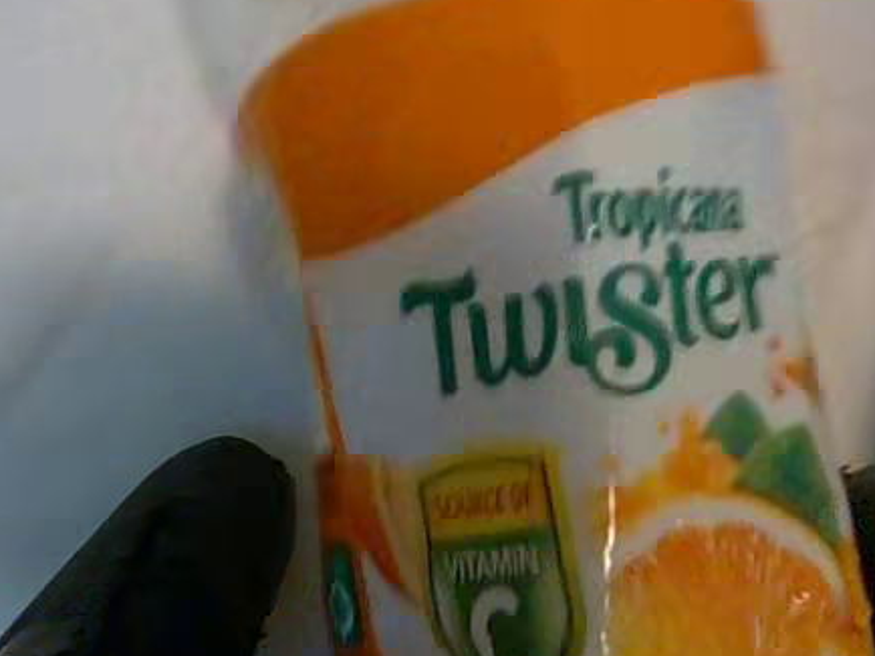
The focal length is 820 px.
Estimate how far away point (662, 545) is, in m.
0.065
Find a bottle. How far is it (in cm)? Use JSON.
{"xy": [557, 443], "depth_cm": 6.6}
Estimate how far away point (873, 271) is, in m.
0.123
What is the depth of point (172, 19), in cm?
10.4
